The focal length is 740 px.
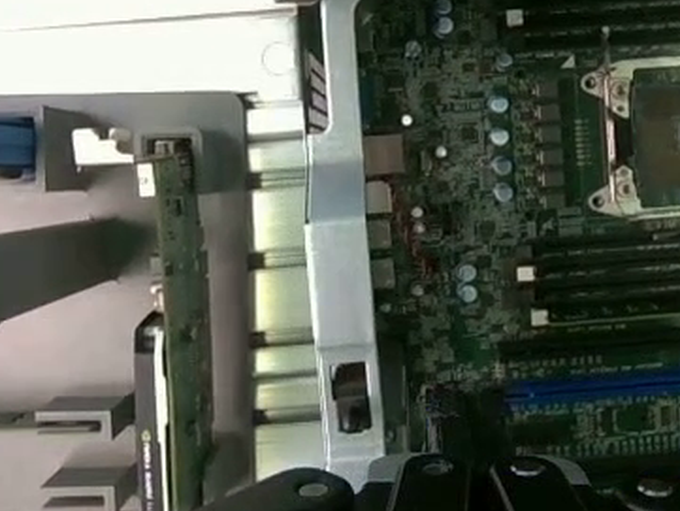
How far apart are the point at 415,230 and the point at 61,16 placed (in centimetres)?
20.5

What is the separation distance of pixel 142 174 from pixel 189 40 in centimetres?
10.5

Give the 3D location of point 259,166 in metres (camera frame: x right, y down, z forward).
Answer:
(-0.040, -0.045, 0.374)

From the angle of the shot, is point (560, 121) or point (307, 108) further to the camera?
point (560, 121)

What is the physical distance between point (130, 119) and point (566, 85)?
0.210m

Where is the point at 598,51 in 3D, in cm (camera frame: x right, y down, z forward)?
(12.0, -9.5, 32.9)

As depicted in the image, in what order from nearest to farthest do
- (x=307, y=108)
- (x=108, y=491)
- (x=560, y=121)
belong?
(x=307, y=108) → (x=560, y=121) → (x=108, y=491)

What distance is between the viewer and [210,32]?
0.366 m

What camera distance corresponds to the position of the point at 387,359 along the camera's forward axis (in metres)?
0.322

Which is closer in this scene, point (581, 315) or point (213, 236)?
point (581, 315)

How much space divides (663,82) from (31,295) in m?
0.283

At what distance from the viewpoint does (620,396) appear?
13.79 inches

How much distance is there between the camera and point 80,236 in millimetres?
341

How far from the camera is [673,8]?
1.057 feet

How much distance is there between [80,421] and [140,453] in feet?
0.225

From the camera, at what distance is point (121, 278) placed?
0.380 meters

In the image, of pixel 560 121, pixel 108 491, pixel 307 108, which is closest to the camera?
pixel 307 108

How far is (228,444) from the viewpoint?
38.2 centimetres

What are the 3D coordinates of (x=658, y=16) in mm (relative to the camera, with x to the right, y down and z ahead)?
(148, -111, 323)

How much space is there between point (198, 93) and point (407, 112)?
10.3 centimetres

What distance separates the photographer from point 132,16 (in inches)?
14.52

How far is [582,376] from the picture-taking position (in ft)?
1.150

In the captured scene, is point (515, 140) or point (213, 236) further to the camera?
point (213, 236)
